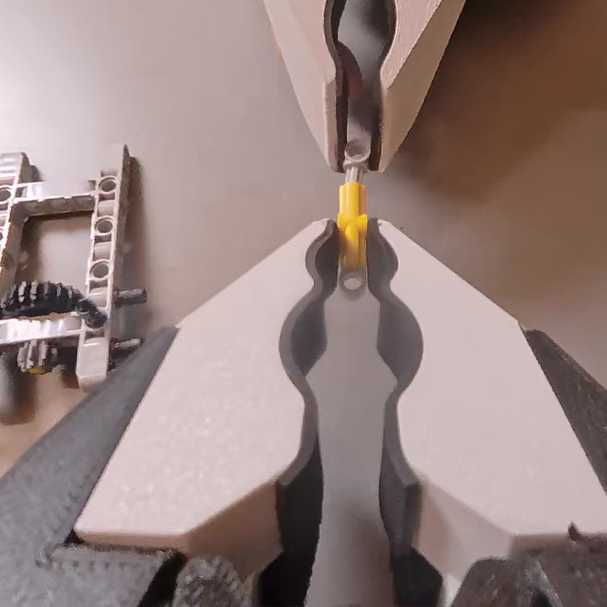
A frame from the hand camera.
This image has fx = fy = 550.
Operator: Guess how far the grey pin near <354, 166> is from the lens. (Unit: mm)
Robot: I'd say 153 millimeters.
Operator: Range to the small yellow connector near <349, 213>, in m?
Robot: The camera is 0.15 meters from the small yellow connector near <349, 213>.
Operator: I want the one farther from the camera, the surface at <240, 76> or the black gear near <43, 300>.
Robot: The surface at <240, 76> is the more distant one.
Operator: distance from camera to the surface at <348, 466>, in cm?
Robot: It's about 16 centimeters away.
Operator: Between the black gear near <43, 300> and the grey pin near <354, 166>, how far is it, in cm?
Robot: Around 9 centimeters.
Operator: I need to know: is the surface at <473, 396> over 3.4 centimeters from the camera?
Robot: yes
